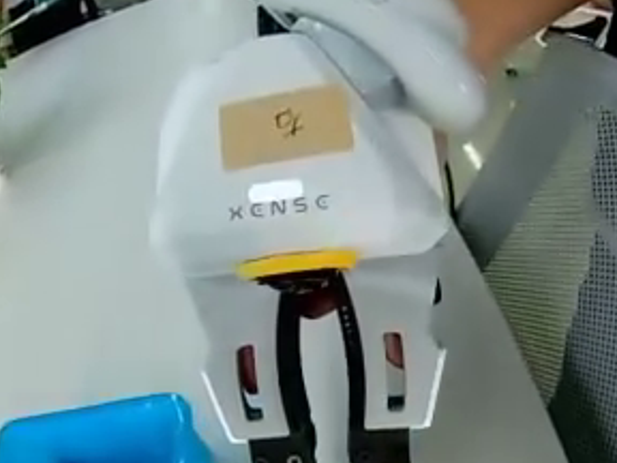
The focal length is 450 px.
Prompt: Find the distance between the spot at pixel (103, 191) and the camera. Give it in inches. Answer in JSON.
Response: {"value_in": 17.4}

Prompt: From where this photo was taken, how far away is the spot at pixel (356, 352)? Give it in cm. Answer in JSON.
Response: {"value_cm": 14.4}

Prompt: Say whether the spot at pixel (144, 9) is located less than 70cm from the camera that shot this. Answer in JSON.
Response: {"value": false}

